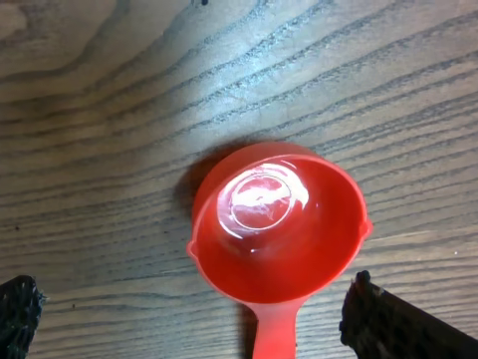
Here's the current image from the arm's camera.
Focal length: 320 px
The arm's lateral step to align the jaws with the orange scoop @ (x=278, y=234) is 1.5 in right.
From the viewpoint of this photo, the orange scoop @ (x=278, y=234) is 5.7 in away.
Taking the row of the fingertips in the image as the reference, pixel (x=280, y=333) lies below it.
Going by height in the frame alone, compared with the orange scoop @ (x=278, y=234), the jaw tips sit lower.
